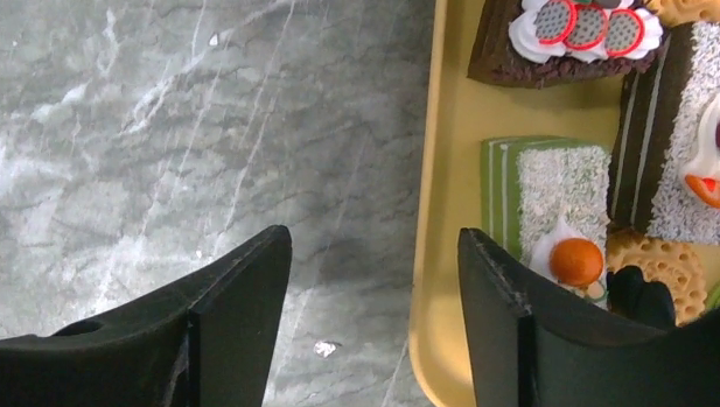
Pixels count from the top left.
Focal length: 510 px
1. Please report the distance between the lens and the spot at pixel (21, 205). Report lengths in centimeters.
It's 16.6 centimeters away.
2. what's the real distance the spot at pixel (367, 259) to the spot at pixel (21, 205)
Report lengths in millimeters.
The distance is about 111 millimeters.
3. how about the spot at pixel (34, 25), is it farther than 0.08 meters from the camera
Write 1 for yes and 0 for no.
1
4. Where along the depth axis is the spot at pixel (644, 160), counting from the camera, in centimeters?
Maybe 14.9 centimeters.
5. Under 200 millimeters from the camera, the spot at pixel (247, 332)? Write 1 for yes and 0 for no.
1
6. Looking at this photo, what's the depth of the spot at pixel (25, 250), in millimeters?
I'd estimate 169 millimeters.
